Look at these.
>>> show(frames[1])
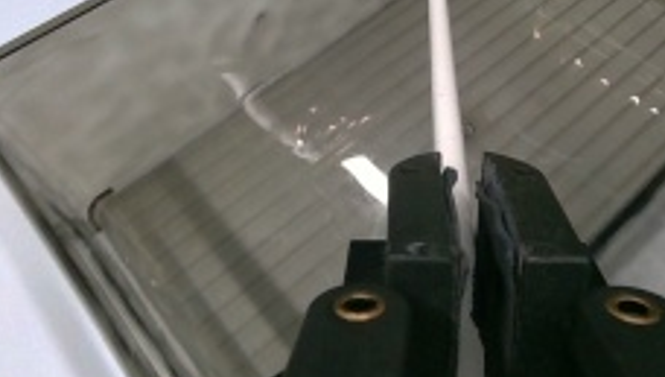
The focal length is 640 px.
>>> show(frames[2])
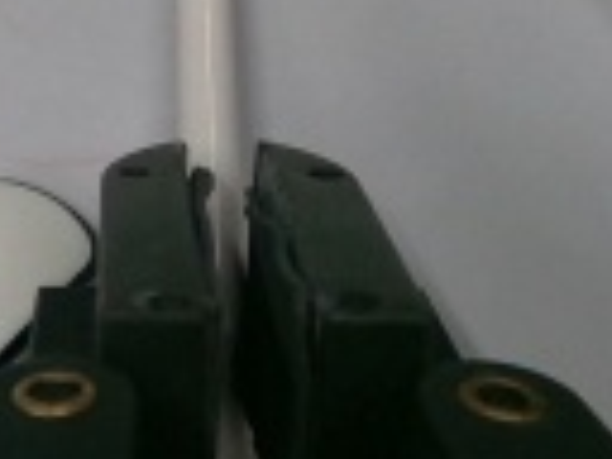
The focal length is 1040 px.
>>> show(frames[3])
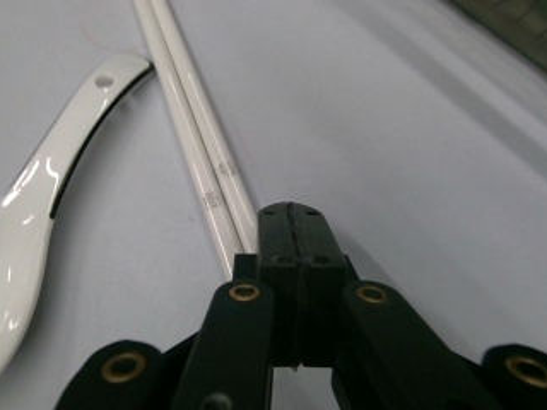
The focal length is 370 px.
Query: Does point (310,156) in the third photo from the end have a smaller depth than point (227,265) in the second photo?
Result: Nope
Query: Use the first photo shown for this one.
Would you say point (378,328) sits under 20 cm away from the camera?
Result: Yep
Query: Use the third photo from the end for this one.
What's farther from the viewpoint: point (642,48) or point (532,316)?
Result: Point (642,48)
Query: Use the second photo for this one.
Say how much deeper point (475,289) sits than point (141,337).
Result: 4.7 cm
